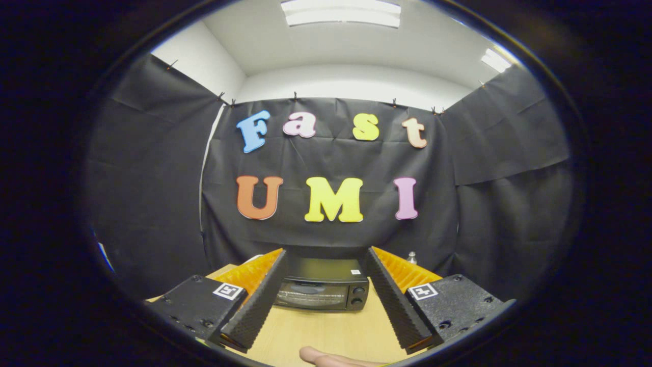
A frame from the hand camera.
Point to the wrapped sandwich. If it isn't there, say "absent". absent
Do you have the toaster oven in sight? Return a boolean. True
